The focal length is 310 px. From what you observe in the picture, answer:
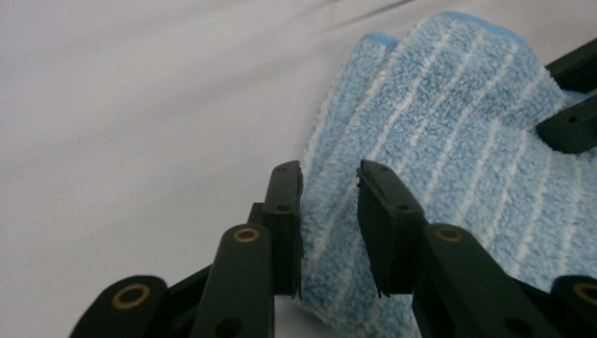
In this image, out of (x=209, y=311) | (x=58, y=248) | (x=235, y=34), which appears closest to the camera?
(x=209, y=311)

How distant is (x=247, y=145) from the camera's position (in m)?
0.147

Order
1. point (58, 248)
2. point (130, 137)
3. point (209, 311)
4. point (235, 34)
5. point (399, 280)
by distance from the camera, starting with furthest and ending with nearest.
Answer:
1. point (235, 34)
2. point (130, 137)
3. point (58, 248)
4. point (399, 280)
5. point (209, 311)

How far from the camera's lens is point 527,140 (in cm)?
13.1

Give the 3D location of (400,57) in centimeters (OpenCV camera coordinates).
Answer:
(4.6, -5.1, 13.9)

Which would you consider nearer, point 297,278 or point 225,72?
point 297,278

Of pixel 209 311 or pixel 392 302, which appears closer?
pixel 209 311

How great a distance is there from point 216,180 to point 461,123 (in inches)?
4.37

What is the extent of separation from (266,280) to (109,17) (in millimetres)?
194

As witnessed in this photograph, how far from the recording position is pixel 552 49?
0.609ft

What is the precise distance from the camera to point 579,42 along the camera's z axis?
189 millimetres

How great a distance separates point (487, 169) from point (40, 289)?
180mm

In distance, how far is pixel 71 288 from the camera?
0.389 feet

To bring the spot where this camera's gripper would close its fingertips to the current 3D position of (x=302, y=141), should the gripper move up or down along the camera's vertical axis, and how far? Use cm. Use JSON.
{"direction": "up", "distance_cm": 2.1}

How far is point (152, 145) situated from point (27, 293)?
0.074 m

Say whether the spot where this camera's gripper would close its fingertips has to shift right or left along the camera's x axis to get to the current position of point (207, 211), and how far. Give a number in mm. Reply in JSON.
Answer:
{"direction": "left", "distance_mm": 49}

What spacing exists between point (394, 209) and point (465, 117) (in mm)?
83

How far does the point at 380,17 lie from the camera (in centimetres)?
18.8

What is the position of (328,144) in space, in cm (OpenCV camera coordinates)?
(1.3, -1.1, 12.9)

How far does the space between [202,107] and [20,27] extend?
0.118 m

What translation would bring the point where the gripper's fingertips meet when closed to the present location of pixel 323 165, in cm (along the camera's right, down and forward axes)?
(0.0, -0.9, 0.6)

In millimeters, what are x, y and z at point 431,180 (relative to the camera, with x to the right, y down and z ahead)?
(50, 4, 115)

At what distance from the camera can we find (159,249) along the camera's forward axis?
0.413 feet

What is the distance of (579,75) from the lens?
0.492 feet

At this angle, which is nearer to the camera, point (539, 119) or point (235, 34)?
point (539, 119)

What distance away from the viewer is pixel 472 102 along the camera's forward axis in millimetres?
135

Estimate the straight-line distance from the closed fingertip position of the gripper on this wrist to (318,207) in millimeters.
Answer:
13
